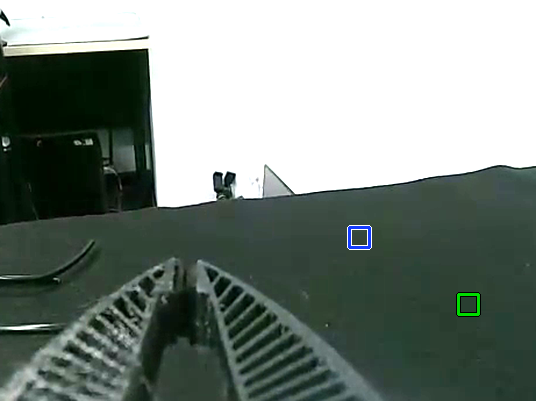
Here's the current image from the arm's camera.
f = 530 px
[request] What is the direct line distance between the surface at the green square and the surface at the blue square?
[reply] 9.8 cm
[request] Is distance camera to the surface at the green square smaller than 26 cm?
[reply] no
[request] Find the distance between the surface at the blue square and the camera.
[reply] 42.5 cm
